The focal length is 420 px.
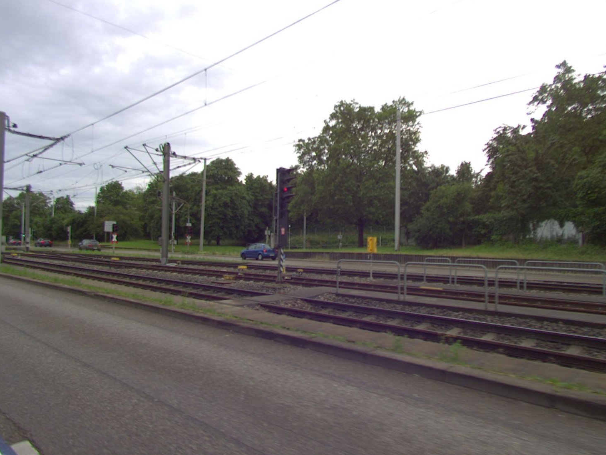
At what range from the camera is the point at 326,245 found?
70.3 m

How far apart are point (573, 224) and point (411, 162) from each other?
22064mm

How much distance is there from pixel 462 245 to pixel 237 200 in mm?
43993

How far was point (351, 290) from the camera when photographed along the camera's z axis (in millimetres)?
11949

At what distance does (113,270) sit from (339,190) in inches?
847

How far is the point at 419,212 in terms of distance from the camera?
37.4 meters

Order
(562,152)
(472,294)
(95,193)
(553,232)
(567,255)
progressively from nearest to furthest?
1. (472,294)
2. (567,255)
3. (553,232)
4. (562,152)
5. (95,193)

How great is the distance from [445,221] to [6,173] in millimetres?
27319

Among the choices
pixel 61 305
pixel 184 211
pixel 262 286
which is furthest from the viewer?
pixel 184 211

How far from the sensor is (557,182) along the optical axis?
2626 centimetres

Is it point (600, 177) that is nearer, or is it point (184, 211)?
point (600, 177)

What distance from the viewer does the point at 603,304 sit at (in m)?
9.43

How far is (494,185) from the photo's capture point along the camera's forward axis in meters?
39.6

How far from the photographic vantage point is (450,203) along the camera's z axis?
30.2 metres

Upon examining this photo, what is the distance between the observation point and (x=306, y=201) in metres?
43.6

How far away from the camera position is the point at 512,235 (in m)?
28.8

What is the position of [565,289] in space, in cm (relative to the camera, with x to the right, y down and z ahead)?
(804, 184, 1241)

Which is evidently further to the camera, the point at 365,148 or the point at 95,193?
the point at 95,193

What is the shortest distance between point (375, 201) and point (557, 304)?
97.5ft

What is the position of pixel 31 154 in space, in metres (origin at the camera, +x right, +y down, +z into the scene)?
(-14.51, -3.78, 22.85)

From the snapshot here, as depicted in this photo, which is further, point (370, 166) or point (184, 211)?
point (184, 211)

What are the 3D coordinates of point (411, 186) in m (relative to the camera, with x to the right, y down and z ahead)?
(10.16, -3.74, 38.32)

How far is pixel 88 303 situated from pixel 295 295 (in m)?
5.04
